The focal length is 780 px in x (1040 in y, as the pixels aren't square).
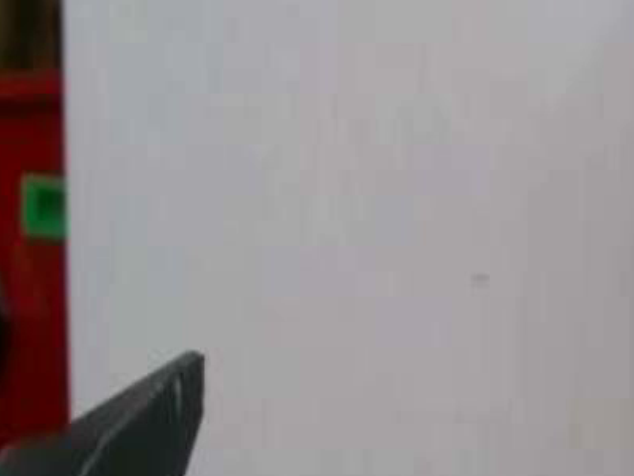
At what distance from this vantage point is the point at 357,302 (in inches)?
19.07

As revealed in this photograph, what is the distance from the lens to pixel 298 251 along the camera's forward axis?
49.5 centimetres

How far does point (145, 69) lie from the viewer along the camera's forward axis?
521 millimetres

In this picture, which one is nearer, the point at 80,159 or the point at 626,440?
the point at 626,440

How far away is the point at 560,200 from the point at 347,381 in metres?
0.155

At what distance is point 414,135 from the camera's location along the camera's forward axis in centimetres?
47.1

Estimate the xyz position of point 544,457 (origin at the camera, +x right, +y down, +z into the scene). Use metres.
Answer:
(0.138, 0.100, 0.452)

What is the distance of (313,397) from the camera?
0.495 m

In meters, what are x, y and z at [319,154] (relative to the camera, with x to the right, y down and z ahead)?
(0.003, -0.037, 0.489)

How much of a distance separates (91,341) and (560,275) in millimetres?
306

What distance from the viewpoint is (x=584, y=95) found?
0.440 m

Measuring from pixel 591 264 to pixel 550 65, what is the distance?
3.53 inches

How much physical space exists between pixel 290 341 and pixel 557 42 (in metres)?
0.212

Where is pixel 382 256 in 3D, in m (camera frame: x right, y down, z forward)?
(0.041, 0.009, 0.479)

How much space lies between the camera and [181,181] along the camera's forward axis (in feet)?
1.695

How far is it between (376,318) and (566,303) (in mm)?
117

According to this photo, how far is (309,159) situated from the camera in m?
0.491

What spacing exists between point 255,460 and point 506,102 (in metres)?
0.232

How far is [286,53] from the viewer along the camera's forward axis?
49.3 cm

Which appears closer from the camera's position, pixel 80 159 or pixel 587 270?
pixel 587 270
